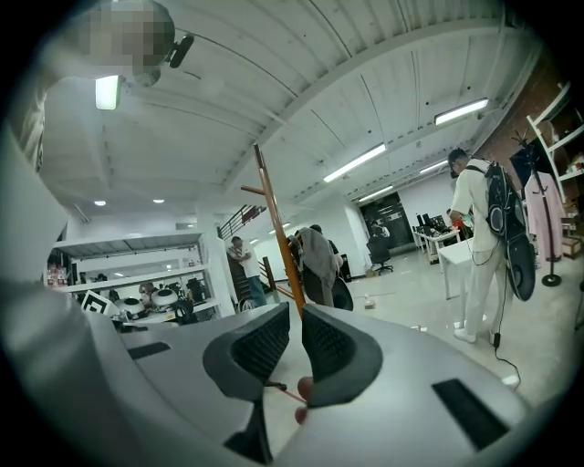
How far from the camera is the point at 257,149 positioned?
429mm

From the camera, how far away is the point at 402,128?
1749mm

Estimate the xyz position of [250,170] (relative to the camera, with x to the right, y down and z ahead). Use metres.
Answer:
(-0.774, -1.144, 2.211)

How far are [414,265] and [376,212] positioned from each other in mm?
2567

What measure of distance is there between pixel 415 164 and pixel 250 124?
474.9cm

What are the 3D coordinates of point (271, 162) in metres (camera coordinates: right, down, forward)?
(-0.404, -1.257, 2.199)

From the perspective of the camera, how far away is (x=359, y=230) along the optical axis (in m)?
4.583

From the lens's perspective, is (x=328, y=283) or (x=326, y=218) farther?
(x=326, y=218)

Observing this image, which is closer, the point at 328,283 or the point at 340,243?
the point at 328,283

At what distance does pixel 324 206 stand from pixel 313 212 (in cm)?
43.9

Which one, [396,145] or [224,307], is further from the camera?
[396,145]

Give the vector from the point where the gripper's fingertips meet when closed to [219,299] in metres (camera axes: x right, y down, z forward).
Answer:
(-0.944, 0.757, 1.415)

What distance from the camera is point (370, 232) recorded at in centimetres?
524.1

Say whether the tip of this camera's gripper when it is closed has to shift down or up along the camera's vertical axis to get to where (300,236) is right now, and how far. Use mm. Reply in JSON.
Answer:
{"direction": "up", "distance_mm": 49}

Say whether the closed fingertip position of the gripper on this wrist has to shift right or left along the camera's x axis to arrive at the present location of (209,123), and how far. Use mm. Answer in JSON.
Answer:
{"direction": "left", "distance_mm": 967}

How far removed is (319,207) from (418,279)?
11.491ft

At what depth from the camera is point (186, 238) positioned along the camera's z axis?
148.6cm

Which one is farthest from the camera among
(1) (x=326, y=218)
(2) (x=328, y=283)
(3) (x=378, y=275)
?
(1) (x=326, y=218)

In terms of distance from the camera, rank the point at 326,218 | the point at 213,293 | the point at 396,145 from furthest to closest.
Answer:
the point at 326,218 > the point at 396,145 > the point at 213,293

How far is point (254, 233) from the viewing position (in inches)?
222.21

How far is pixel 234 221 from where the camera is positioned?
5.967 m

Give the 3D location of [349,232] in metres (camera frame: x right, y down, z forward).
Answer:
(1.684, -0.105, 4.117)

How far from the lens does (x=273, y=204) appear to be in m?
0.463

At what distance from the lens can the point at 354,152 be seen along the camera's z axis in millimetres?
2384

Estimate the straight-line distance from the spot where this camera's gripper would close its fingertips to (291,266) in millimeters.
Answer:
324

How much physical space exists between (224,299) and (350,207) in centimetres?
456.0

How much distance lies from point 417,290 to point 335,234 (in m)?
2.799
